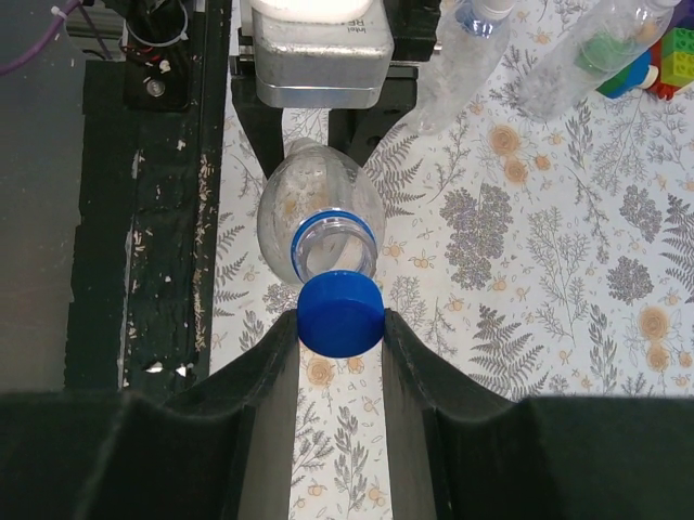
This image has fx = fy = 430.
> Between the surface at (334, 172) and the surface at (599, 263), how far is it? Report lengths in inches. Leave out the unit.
17.9
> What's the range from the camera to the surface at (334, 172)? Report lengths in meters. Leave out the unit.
0.187
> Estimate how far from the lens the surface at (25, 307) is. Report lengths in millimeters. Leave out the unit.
425
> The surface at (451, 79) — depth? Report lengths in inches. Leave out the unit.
15.5
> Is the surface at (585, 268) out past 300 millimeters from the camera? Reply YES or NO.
YES
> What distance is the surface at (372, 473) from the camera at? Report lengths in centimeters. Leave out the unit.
44.7
